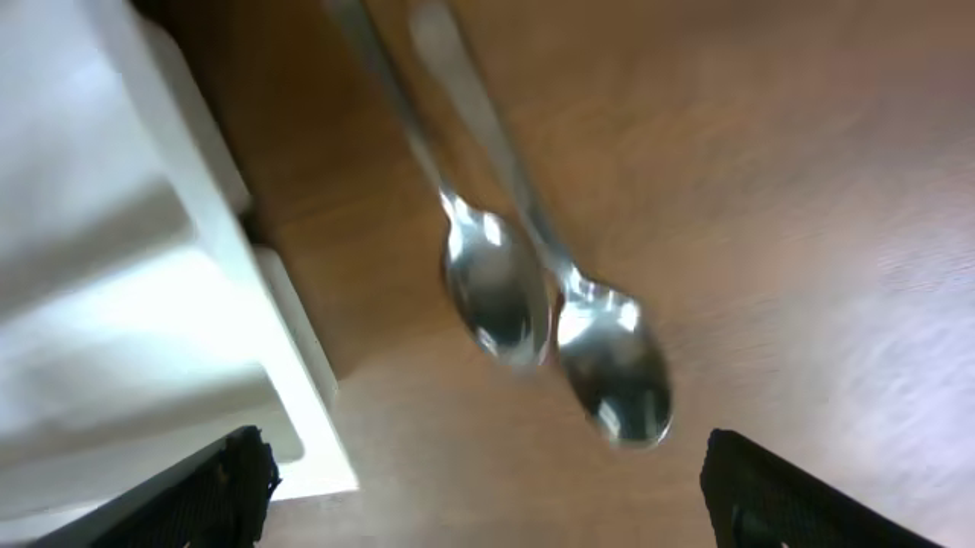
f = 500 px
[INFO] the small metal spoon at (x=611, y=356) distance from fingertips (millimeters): 143
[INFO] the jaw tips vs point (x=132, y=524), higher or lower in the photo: higher
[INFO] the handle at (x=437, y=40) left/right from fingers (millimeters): left 19
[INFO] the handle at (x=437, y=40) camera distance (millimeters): 202
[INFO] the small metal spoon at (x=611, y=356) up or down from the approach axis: down
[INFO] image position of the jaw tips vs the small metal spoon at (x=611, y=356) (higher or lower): lower
